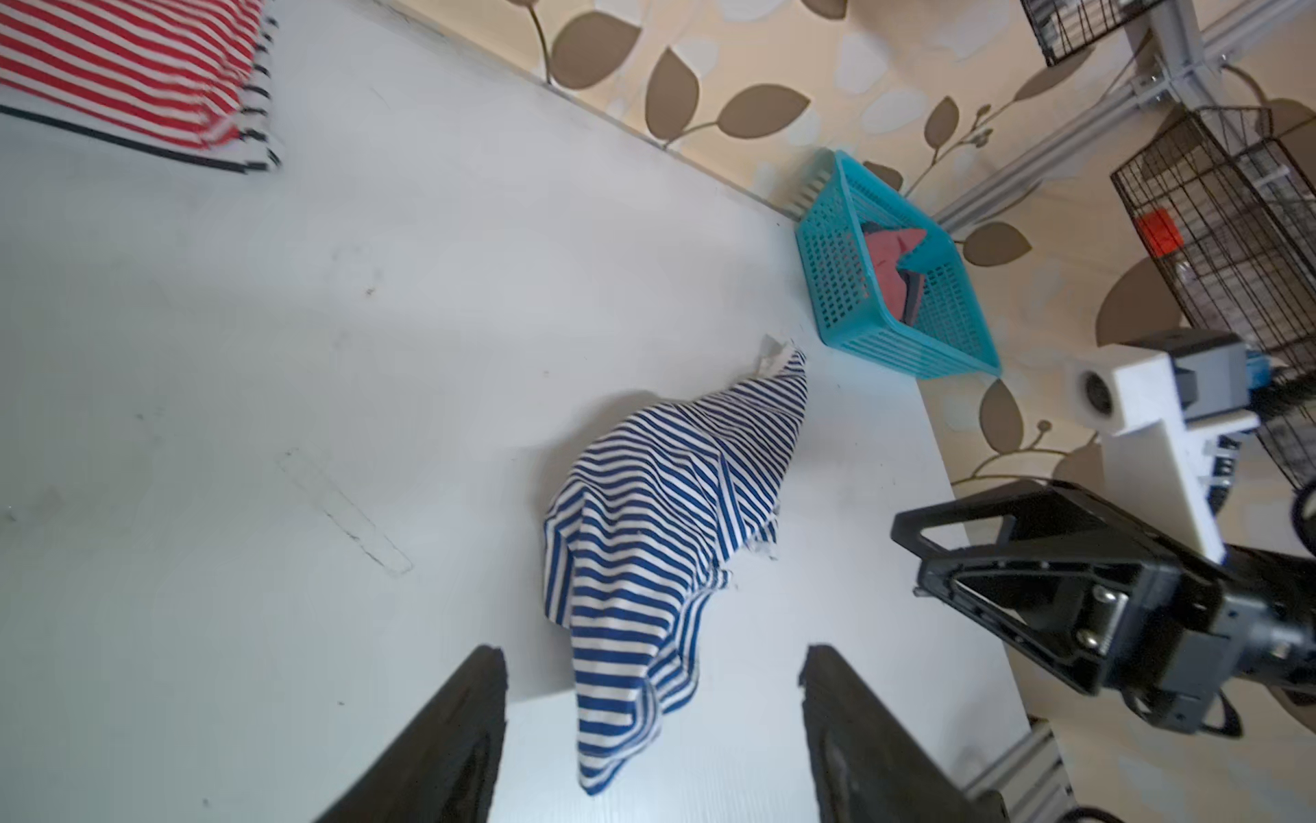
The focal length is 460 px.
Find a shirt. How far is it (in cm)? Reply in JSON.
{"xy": [662, 513], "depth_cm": 29.1}
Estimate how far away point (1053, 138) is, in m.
0.677
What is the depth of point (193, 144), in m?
0.259
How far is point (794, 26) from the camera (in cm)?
49.6
